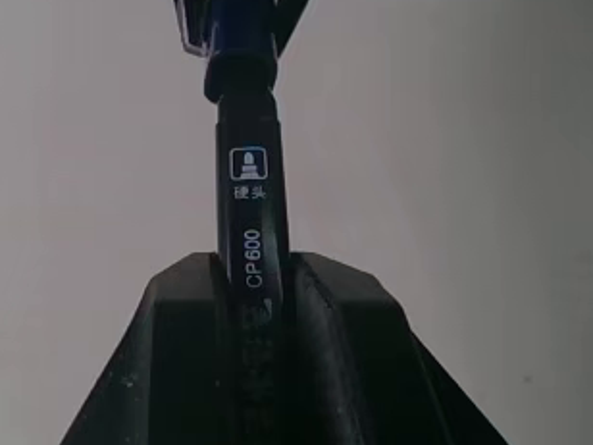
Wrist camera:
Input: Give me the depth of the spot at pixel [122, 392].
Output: 0.069 m.
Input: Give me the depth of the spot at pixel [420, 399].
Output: 0.068 m.
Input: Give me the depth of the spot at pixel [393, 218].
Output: 0.184 m.
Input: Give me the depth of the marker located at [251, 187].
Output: 0.100 m.
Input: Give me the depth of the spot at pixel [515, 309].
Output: 0.173 m.
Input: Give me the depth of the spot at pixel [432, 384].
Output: 0.070 m.
